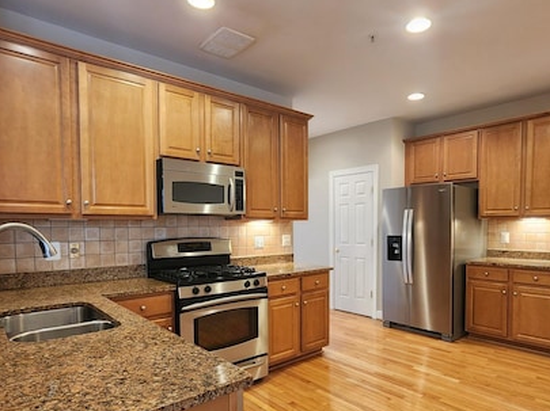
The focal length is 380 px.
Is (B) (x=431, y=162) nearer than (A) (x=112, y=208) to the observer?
No

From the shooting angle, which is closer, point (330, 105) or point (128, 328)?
point (128, 328)

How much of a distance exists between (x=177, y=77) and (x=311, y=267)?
1.96m

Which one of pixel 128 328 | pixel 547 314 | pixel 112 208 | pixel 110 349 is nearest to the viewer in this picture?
pixel 110 349

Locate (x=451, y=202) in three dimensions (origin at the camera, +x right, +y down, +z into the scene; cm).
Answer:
(185, -2, 381)

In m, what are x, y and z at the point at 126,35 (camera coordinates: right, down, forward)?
(-1.04, -1.19, 2.92)

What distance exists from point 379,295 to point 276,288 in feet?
7.25

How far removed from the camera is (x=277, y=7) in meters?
2.48

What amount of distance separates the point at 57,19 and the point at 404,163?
381 centimetres

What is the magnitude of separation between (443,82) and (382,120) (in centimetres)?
129

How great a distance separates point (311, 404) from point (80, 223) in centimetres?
211

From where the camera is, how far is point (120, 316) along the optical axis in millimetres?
1703

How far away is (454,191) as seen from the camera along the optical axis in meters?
3.84

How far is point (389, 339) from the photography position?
392cm

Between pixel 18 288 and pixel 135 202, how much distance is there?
90cm

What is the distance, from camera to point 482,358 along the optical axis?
327 centimetres

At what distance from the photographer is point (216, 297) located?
271 centimetres

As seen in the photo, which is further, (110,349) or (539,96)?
(539,96)

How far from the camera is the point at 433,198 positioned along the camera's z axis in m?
3.97

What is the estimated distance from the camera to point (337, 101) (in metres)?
4.21

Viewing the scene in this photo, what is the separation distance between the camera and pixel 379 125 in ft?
16.2

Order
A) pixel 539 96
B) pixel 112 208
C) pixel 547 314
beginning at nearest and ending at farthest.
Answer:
1. pixel 112 208
2. pixel 547 314
3. pixel 539 96

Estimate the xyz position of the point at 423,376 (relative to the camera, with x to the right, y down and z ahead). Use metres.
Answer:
(1.24, 1.42, 2.92)
